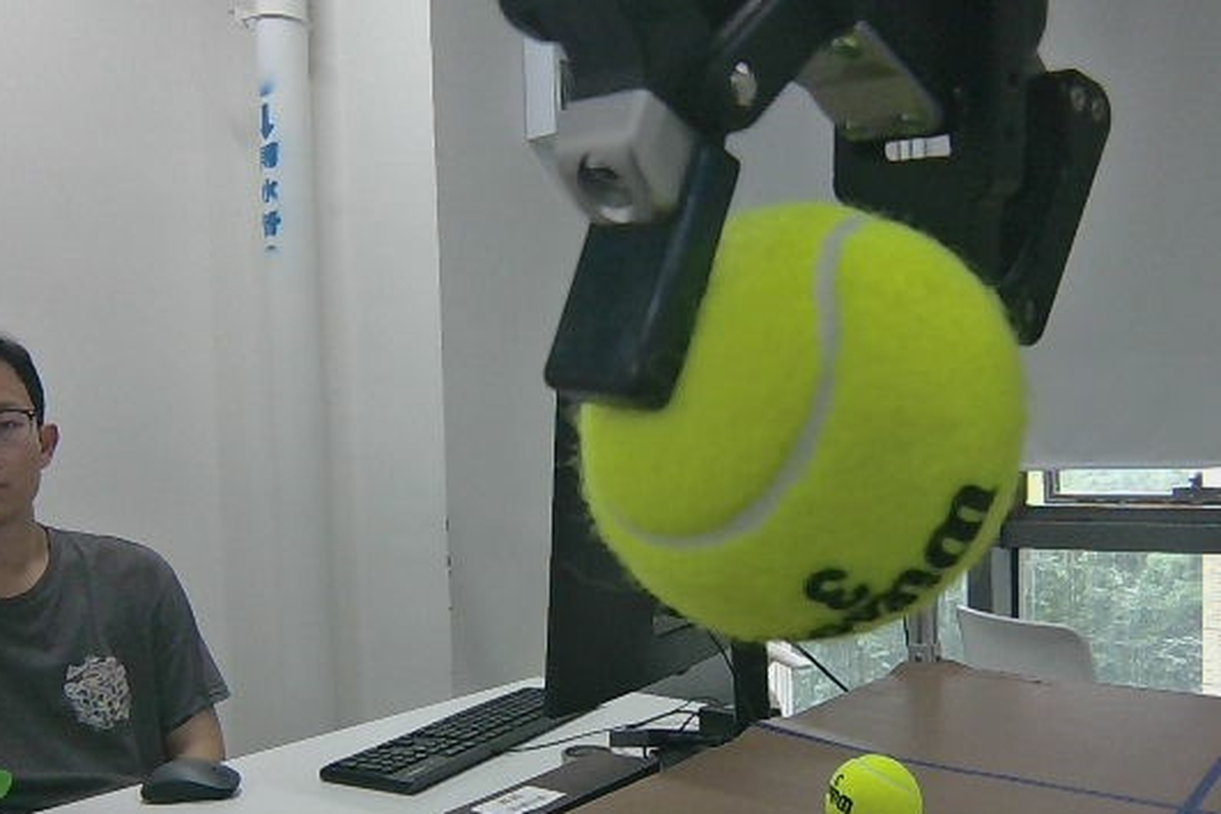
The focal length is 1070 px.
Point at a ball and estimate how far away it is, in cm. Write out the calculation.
Position in the image: (822, 474)
Opposite edges: (681, 609), (957, 259)
Span in the image = sqrt((957 - 681)^2 + (609 - 259)^2) = 446 px
Real span ≈ 6.6 cm
Distance = focal length * real span / span in the image = 1070 * 6.6 / 446 = 15.8 cm
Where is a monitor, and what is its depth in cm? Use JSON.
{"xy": [617, 640], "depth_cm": 111.2}
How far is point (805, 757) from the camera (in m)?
0.982
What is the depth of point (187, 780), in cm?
121.1
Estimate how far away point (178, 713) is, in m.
1.501
